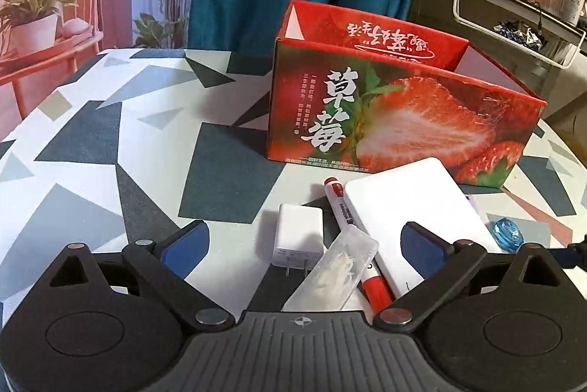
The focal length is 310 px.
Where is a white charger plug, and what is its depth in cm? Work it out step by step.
Pixel: (299, 236)
Endpoints: (295, 269), (306, 206)
Apparent size = sqrt((306 - 295)^2 + (269 - 206)^2) = 64 px
Real size: about 5.0 cm
Distance = focal length * real size / apparent size = 310 * 5.0 / 64 = 24.2 cm
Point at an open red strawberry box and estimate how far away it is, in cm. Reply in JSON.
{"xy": [397, 114], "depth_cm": 28.7}
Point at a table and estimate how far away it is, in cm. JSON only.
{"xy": [142, 140], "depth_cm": 31.4}
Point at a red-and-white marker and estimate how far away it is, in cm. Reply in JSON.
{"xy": [376, 287], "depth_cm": 20.5}
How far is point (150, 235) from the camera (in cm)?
22.1
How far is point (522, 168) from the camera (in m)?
0.397
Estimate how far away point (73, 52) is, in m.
0.656
